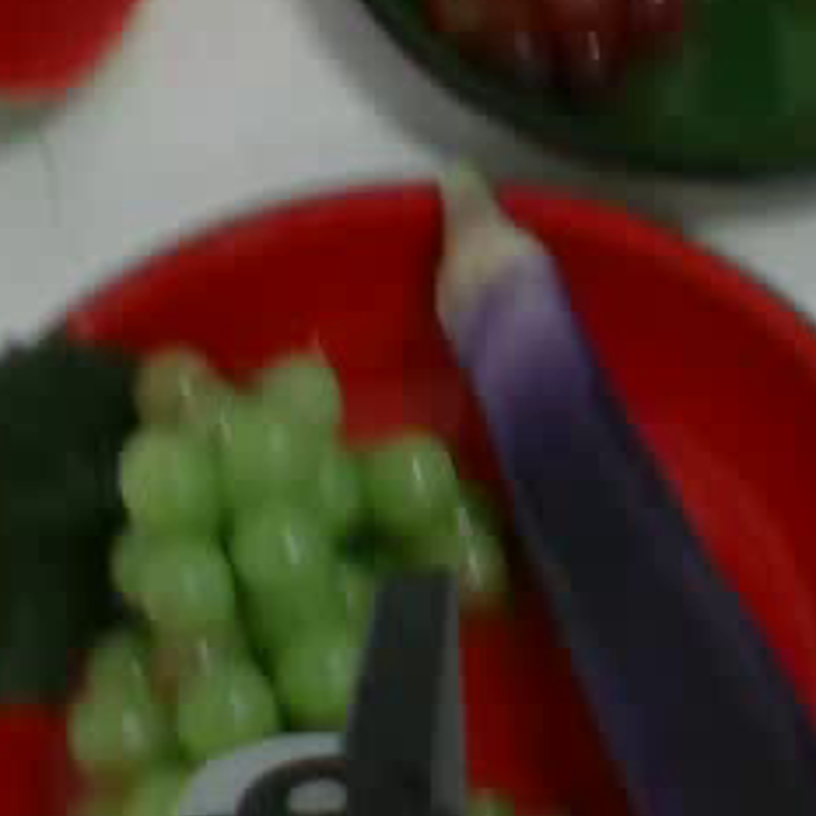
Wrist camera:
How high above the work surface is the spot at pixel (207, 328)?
approx. 2.4 centimetres
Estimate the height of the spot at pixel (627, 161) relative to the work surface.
approx. 2.6 centimetres
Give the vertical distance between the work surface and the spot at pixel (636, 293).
approx. 2.8 centimetres
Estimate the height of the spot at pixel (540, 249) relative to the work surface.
approx. 4.1 centimetres
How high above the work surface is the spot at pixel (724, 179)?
approx. 2.6 centimetres
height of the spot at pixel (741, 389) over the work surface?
approx. 2.0 centimetres
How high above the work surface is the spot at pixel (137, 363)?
approx. 3.3 centimetres
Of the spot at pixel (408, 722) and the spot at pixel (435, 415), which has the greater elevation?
the spot at pixel (408, 722)
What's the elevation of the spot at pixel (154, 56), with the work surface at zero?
approx. 0.0 centimetres
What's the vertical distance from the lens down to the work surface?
approx. 47.0 centimetres
